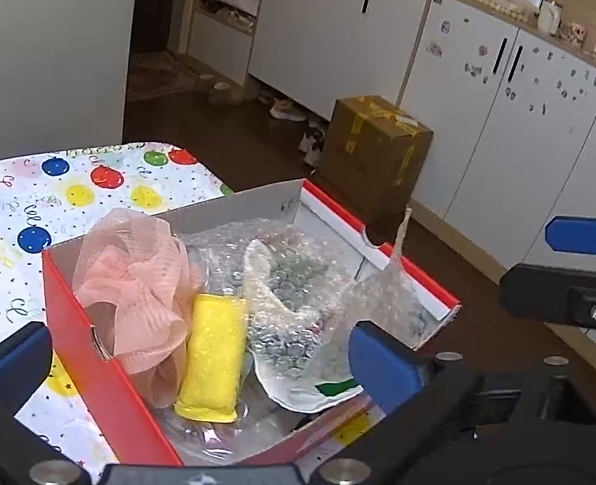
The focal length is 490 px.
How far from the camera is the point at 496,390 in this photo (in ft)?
0.31

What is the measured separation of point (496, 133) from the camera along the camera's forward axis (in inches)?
71.41

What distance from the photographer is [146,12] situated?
281.0 cm

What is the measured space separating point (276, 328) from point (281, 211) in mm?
203

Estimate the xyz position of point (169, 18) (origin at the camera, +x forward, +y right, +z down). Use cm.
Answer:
(296.9, -81.4, -148.9)

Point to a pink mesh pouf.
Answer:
(134, 291)

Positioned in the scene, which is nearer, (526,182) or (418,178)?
(526,182)

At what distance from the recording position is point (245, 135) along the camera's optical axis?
2.49 m

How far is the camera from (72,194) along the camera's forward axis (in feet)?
1.83

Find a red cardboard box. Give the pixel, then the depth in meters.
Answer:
[96, 353], 0.296 meters

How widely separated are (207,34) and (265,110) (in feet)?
2.15

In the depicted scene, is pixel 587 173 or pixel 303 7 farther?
pixel 303 7

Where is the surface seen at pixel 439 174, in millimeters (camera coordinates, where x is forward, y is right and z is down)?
(2048, 610, -280)

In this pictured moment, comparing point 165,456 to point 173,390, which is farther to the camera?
point 173,390

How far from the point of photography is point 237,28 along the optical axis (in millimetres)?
2682

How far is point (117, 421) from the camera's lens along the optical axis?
0.991ft

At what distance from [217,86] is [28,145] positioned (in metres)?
1.55

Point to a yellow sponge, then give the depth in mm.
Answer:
(213, 351), 331 mm

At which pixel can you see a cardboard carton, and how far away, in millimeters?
[378, 152], 1921 millimeters

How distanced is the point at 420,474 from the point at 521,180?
6.395 feet

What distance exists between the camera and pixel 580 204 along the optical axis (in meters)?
1.64
